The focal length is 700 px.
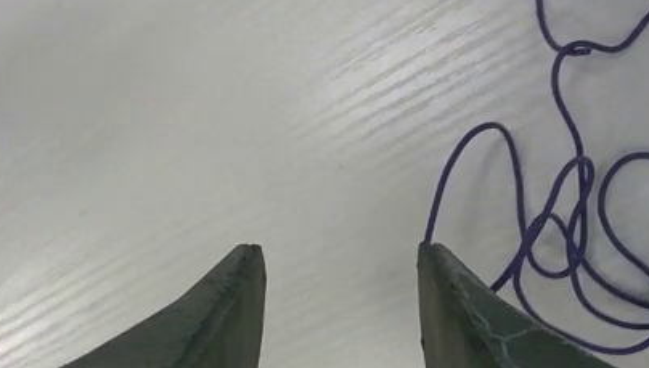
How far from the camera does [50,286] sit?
0.256 meters

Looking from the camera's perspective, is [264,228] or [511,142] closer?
[511,142]

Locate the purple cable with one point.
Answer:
[614,256]

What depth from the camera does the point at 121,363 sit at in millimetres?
85

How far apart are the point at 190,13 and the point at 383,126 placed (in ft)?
0.249

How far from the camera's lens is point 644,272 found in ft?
0.609

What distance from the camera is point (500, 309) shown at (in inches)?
4.08

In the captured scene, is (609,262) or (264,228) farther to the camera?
(264,228)

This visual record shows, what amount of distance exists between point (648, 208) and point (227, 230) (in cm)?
12.8

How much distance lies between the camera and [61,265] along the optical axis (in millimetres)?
253

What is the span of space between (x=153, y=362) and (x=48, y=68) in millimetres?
194

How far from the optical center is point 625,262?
188 millimetres

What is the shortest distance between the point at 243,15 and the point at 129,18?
4.3 cm

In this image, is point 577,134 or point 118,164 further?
point 118,164

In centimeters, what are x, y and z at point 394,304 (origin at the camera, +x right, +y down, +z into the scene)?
(2.1, 3.7, 21.1)

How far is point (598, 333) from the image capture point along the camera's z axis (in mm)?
191

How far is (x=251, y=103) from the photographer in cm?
22.4

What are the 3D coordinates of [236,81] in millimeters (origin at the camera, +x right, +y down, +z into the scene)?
(-28, -33, 226)
